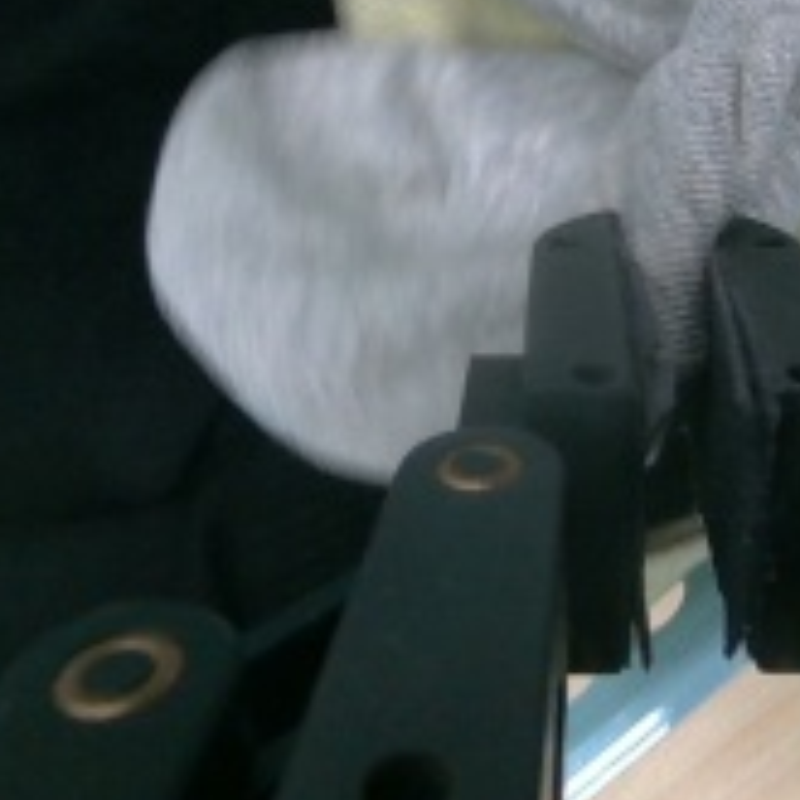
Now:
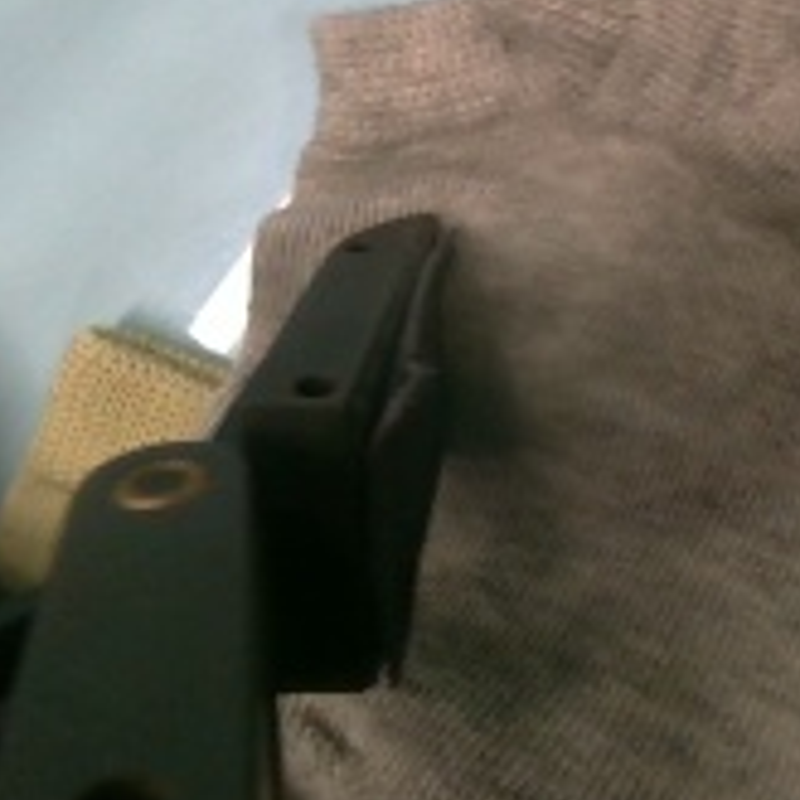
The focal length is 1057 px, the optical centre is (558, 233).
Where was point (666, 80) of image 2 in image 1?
out of view
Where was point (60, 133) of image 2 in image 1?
out of view
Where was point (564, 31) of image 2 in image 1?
out of view
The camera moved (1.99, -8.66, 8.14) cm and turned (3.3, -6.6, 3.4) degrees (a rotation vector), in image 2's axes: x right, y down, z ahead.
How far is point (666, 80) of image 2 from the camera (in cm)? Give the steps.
Match in image 1: out of view, so can't triangulate
Estimated depth ≈ 9.1 cm
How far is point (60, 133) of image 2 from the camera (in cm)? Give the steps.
Match in image 1: out of view, so can't triangulate
Estimated depth ≈ 11.2 cm
